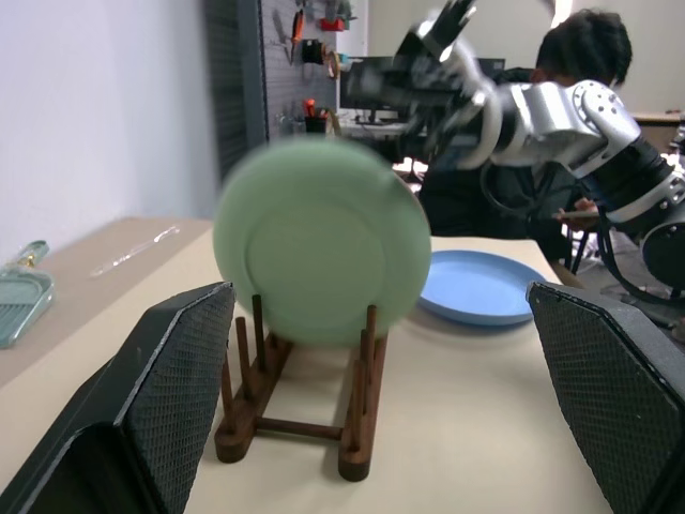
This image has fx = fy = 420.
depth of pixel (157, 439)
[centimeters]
6.4 centimeters
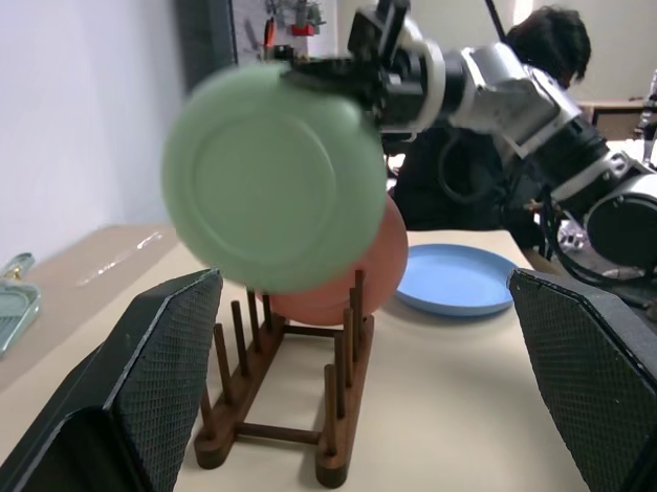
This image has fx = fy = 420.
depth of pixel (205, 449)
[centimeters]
30.3 centimeters
